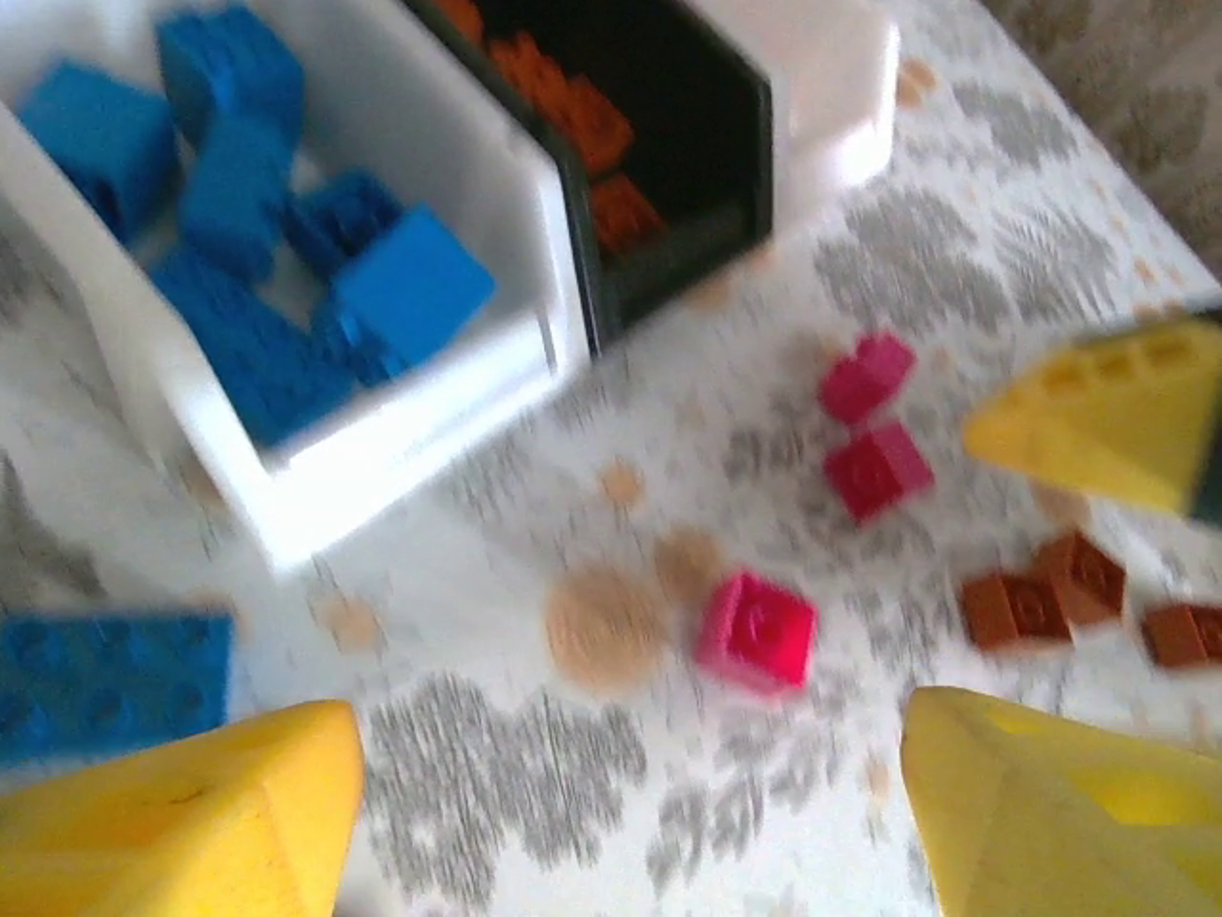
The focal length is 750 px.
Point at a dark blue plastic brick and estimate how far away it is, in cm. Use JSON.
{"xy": [226, 65], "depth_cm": 23.3}
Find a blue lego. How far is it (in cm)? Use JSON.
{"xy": [104, 128], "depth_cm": 21.4}
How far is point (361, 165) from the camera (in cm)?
26.1
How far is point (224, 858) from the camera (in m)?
0.07
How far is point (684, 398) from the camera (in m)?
0.30
